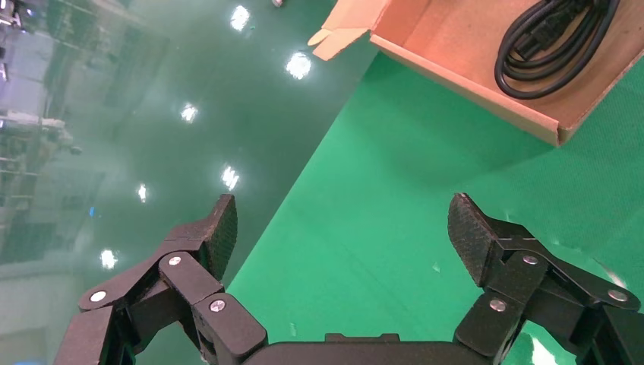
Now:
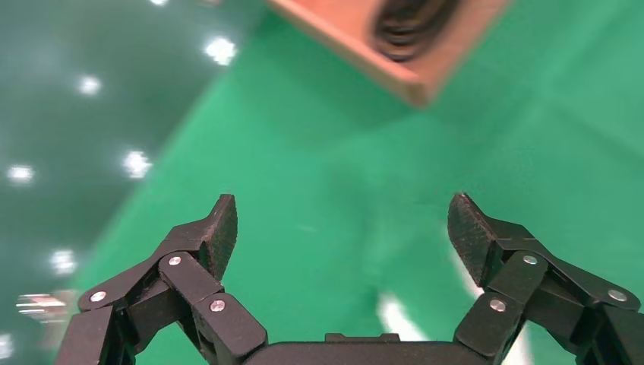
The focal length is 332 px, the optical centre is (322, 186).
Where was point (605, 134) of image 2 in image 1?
out of view
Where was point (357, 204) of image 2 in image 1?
hidden
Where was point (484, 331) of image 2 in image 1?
on the gripper
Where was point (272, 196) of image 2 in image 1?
[400, 235]
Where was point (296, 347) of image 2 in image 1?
on the gripper
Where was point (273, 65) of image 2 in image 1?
[389, 108]
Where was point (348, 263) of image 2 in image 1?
hidden
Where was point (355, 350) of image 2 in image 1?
on the gripper
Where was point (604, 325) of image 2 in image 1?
on the gripper
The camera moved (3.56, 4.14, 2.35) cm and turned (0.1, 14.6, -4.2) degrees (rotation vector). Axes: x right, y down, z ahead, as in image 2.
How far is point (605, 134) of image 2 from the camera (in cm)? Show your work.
Same point in image 1: out of view, so can't triangulate
Depth ≈ 22.7 cm
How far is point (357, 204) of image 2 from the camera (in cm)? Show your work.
Same point in image 1: hidden, so can't triangulate
Depth ≈ 28.1 cm
